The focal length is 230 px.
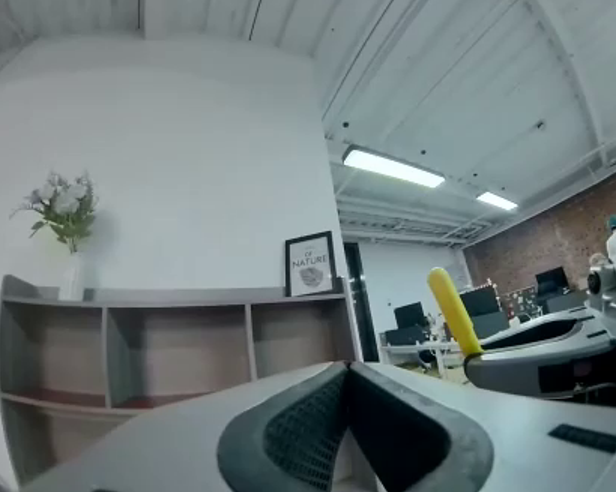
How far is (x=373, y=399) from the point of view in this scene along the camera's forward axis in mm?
75

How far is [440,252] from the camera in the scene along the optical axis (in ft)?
15.48

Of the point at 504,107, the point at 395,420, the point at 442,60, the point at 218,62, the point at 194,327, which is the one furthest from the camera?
the point at 504,107

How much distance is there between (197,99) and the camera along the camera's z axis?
87.4cm

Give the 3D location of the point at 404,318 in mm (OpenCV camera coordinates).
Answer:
(1512, 1162, 3232)

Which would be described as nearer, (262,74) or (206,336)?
(206,336)

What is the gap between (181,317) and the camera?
22.59 inches

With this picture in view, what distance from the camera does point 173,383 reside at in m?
0.50

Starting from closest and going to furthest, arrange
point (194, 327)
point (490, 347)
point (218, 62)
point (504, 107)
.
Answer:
point (490, 347) < point (194, 327) < point (218, 62) < point (504, 107)

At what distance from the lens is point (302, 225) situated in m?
0.81

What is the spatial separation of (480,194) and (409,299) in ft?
7.70

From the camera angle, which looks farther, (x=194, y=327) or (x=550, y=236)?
(x=550, y=236)

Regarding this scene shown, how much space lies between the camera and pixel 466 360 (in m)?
0.13

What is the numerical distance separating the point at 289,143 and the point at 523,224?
5.47 metres

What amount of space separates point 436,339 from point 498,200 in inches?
93.60

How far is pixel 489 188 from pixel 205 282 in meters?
4.33

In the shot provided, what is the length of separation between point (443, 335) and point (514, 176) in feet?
9.51

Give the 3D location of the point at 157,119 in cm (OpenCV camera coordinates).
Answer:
(-60.9, -49.8, 77.0)

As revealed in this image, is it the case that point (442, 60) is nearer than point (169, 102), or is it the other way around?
point (169, 102)

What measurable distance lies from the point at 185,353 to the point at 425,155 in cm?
293.6

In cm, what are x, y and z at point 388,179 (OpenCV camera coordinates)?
(104.9, -90.5, 281.0)

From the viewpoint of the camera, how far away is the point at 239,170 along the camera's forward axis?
810 mm

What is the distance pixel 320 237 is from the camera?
0.72m
